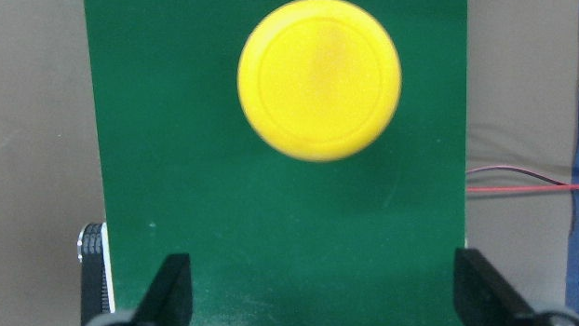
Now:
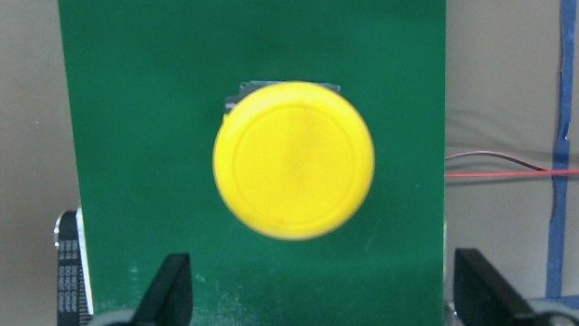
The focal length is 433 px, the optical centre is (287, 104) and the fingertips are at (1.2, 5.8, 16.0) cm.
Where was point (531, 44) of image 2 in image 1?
[549, 57]
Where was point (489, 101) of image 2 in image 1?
[507, 115]
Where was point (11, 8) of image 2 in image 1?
[35, 24]
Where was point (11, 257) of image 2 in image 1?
[33, 267]
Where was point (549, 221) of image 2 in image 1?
[568, 235]
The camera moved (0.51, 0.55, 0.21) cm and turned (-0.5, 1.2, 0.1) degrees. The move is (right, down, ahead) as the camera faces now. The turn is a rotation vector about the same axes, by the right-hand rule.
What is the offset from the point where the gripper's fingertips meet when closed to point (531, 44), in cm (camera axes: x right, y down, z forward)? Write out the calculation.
In image 1: (549, 57)
Lens distortion: small
Corrected for the turn = (549, 57) rotated by (0.5, -1.2, -0.1) degrees = (537, 53)
Disparity in y = 53 − 44 = 9 px, too small to triangulate
Depth ≈ 24.6 cm
Right of the camera = (x − centre x) × depth ÷ focal length = (531 − 287) × 24.6 ÷ 433 = 13.9 cm
Down from the camera = (y − centre y) × depth ÷ focal length = (44 − 104) × 24.6 ÷ 433 = -3.4 cm
Offset = (right, down, depth) − fingertips = (13.9, -3.4, 24.6) − (1.2, 5.8, 16.0) = (12.7, -9.2, 8.6) cm
Between the fingers? no
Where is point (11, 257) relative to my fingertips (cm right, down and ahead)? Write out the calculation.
In image 1: (33, 267)
Lens distortion: small
Corrected for the turn = (33, 267) rotated by (0.5, -1.2, -0.1) degrees = (22, 265)
Disparity in x = 22 − 11 = 11 px
Pixels from centre = 22 − 287 = -265 px
Depth = (focal length × move right − pixels from centre × move ahead) ÷ disparity = (433 × 0.51 − (-265) × 0.21) ÷ 11 = (220.83 − (-55.65)) ÷ 11 = 276.48 ÷ 11 = 25.1 cm
Right of the camera ≈ -16.1 cm
Down from the camera ≈ 9.0 cm
Offset = (right, down, depth) − fingertips = (-16.1, 9.0, 25.1) − (1.2, 5.8, 16.0) = (-17.3, 3.2, 9.1) cm
Between the fingers? no
